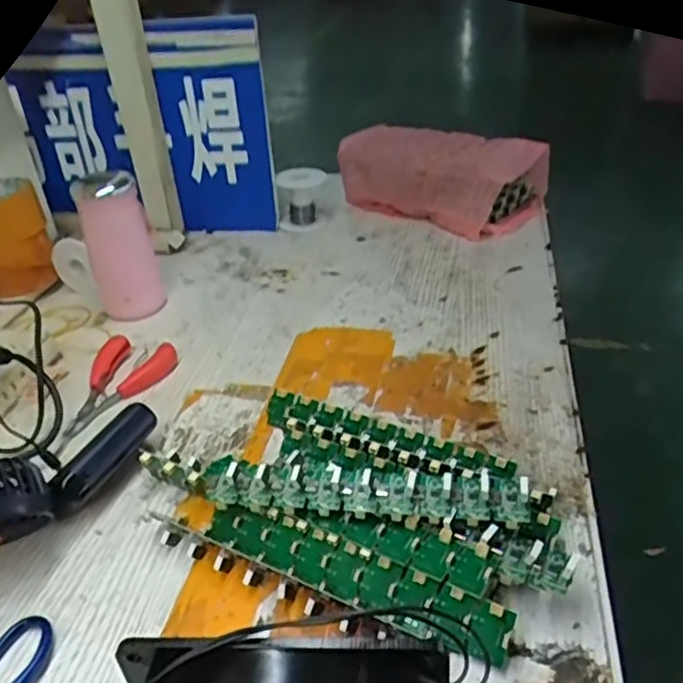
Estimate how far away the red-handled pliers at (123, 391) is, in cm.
58.9
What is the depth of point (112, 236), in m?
0.655
